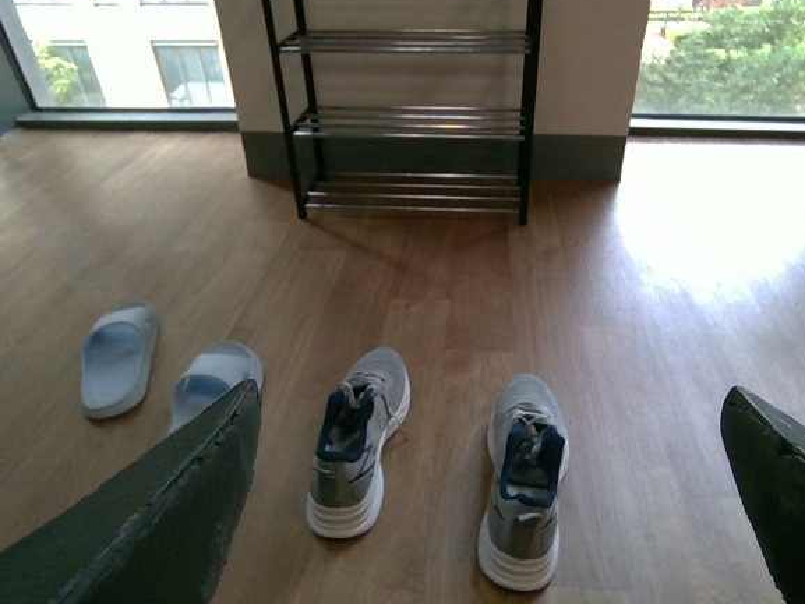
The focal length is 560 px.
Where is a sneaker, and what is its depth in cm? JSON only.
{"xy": [528, 433], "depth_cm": 59.4}
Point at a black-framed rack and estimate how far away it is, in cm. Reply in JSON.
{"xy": [519, 42], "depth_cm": 118.9}
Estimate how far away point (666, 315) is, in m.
0.943
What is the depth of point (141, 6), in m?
1.733
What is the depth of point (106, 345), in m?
0.846
